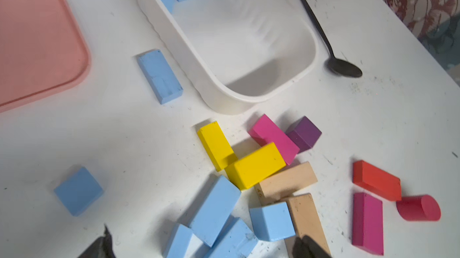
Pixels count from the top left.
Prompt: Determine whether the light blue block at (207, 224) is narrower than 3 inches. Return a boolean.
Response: true

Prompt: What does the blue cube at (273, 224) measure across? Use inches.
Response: around 1.5 inches

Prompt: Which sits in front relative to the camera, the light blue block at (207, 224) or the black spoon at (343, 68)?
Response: the light blue block

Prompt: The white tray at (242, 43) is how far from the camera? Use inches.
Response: around 13.1 inches

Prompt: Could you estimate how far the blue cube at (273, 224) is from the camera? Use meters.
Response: around 0.217 meters

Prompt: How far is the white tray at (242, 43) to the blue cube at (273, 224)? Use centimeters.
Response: around 23.4 centimeters

